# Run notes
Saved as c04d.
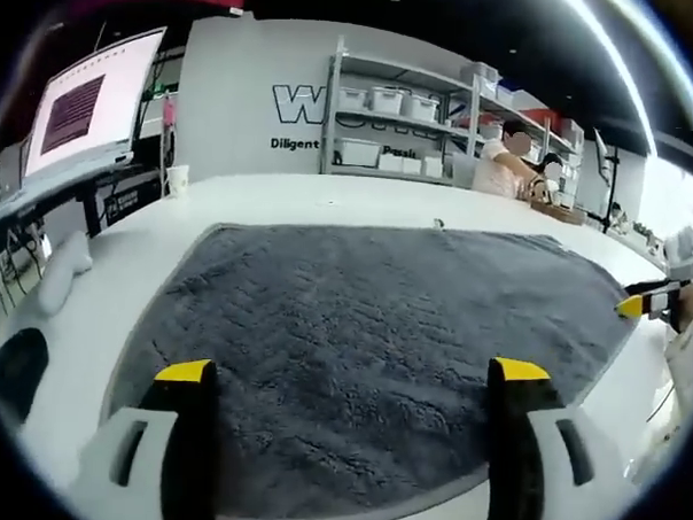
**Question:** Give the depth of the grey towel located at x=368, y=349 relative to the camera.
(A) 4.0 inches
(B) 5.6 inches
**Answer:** B

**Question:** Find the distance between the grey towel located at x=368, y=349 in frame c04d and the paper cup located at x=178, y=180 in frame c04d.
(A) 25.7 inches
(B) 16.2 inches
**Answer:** A

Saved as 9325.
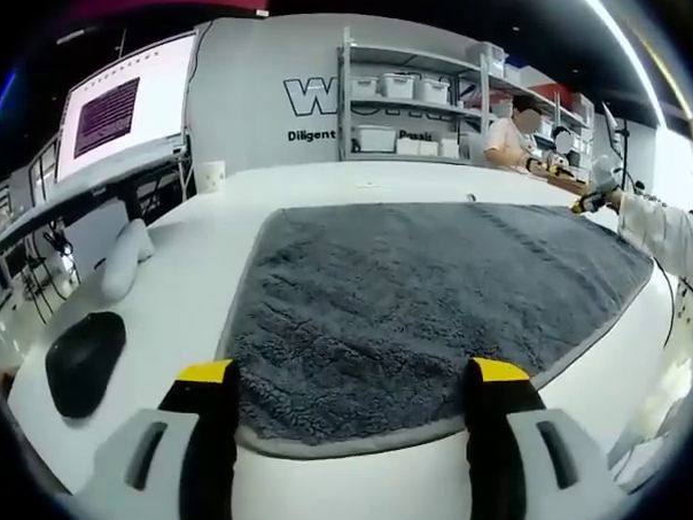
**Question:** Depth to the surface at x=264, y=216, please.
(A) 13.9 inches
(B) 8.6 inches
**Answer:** A

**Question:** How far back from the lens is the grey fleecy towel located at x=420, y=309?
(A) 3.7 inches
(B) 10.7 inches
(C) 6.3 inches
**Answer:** C

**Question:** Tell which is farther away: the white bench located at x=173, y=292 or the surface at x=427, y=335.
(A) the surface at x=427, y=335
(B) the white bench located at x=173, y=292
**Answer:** B

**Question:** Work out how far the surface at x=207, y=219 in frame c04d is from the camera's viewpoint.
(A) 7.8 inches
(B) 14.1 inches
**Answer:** B

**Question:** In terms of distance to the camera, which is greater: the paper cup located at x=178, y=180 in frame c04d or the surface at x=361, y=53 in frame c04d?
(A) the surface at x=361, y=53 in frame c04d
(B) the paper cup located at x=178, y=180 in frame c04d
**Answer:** A

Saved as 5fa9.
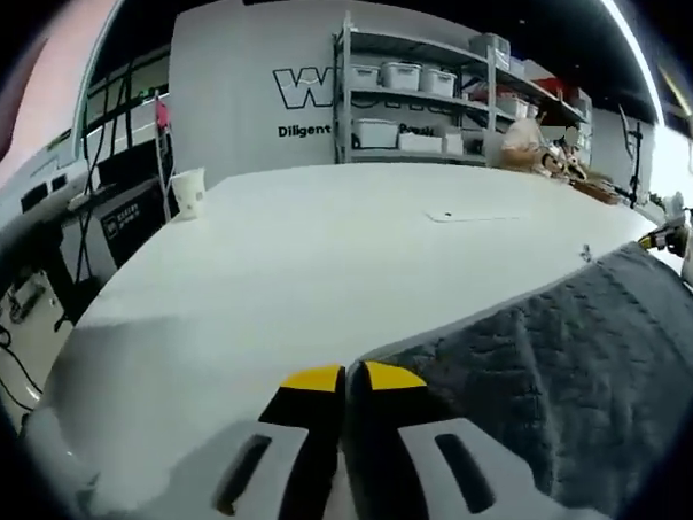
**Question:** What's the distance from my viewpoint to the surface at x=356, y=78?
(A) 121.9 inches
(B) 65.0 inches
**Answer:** B

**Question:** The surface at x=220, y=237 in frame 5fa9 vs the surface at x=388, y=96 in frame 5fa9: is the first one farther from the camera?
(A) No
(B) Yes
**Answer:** A

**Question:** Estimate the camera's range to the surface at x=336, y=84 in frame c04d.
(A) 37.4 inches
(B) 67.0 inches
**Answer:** B

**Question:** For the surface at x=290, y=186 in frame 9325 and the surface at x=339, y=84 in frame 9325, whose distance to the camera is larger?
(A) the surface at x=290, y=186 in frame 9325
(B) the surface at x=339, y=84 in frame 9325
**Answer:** B

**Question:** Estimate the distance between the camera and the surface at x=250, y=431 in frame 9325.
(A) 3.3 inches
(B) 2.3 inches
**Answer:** A

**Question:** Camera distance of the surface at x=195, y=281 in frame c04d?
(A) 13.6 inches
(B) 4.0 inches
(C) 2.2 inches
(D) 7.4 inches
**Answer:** D

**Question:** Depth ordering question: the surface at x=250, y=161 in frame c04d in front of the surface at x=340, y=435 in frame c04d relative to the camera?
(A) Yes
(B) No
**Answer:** B

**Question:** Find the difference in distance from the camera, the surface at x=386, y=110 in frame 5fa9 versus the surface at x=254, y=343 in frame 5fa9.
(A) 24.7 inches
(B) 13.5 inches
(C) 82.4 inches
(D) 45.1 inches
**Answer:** C

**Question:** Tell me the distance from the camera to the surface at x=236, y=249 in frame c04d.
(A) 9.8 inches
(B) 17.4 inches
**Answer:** A

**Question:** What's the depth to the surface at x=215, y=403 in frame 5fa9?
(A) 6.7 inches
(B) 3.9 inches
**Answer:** B

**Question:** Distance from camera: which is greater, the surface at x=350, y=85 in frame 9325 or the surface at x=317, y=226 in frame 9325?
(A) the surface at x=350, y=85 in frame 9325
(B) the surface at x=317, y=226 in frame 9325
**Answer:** A

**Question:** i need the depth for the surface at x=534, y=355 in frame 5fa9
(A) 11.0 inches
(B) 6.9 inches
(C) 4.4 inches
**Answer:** C

